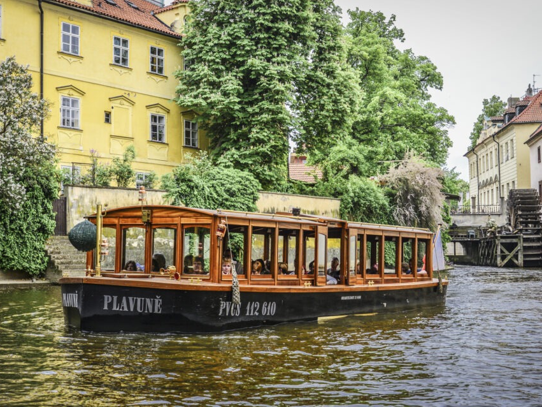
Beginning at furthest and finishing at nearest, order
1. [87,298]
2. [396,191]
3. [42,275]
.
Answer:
[396,191] > [42,275] > [87,298]

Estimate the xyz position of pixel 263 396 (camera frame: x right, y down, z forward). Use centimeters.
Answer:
(-9, 239, 886)

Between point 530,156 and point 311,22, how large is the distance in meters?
30.8

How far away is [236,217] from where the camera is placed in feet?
46.4

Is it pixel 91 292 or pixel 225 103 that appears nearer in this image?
pixel 91 292

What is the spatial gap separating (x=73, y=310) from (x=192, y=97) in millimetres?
19309

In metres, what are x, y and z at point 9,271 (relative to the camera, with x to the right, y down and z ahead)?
(-8.44, 2.19, 23.04)

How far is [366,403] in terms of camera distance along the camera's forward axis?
8.62 m

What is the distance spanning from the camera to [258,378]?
9.92m

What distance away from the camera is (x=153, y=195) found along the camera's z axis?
86.0 feet

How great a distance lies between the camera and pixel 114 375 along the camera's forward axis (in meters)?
9.87

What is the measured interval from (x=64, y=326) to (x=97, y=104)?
58.7 feet

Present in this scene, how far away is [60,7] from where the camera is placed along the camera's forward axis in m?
29.0

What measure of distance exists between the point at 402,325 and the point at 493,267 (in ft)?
109

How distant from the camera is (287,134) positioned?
3272 centimetres

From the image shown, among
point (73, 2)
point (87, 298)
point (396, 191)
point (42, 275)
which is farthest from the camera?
point (396, 191)

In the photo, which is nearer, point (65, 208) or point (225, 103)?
point (65, 208)

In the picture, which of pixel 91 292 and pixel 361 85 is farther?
pixel 361 85

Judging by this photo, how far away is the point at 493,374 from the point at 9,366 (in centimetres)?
703

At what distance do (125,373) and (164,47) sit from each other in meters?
25.5

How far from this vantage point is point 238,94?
31.4 metres

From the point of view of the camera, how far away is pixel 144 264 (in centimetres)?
1444

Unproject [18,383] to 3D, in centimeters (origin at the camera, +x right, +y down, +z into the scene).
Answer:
(-325, 231, 919)
